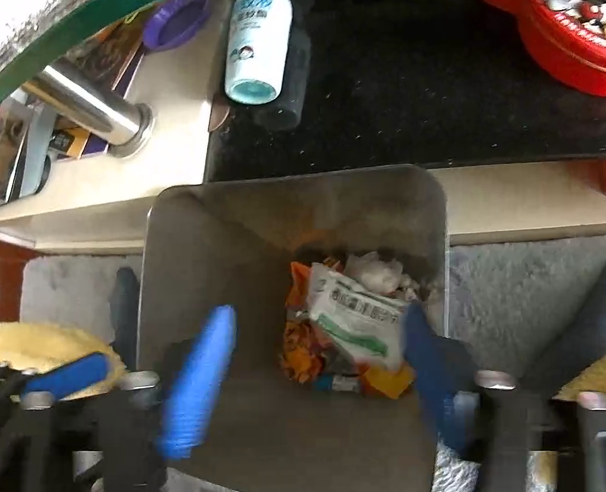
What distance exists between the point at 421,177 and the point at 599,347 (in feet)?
1.018

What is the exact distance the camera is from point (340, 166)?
21.9cm

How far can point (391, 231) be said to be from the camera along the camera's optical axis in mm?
180

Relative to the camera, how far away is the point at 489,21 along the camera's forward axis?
0.198 meters

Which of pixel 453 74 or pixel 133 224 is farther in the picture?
pixel 133 224

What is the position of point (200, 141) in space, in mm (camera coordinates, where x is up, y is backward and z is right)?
(76, -254, -77)

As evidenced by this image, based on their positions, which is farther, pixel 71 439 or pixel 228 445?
pixel 228 445

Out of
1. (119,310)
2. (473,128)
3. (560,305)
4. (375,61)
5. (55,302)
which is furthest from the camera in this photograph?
(55,302)

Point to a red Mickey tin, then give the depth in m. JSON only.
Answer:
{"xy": [579, 4], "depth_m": 0.134}

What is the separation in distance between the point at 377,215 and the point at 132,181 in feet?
0.652

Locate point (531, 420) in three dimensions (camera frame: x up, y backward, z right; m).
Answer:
(-0.040, -0.062, 0.050)

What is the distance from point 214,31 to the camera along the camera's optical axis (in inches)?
10.88

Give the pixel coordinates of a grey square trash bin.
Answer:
(207,246)

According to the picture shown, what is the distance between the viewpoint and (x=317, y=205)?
0.198m

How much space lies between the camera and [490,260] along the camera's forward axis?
36.2cm

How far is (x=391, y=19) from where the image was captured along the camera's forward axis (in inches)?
8.90

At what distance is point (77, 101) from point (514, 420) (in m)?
0.297

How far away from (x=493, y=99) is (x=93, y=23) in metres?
0.215

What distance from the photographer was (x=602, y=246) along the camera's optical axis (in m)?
0.314

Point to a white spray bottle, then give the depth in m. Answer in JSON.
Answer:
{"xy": [258, 39], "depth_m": 0.213}
